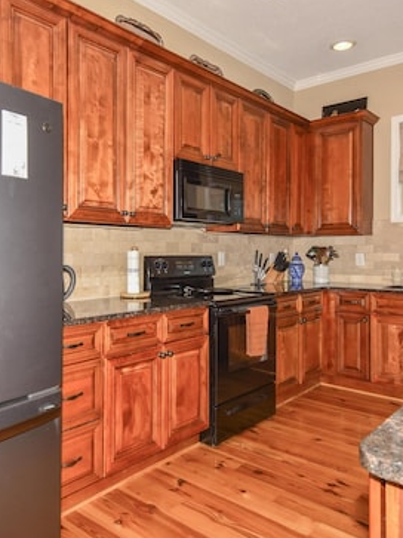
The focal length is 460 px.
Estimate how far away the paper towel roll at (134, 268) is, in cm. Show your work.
Opposite edges: (133, 247), (133, 295)
Real size ≈ 31.3 cm
Size in the image = 295 − 247 = 48 px
Distance = focal length × real size ÷ size in the image = 460 × 31.3 ÷ 48 = 300.0 cm
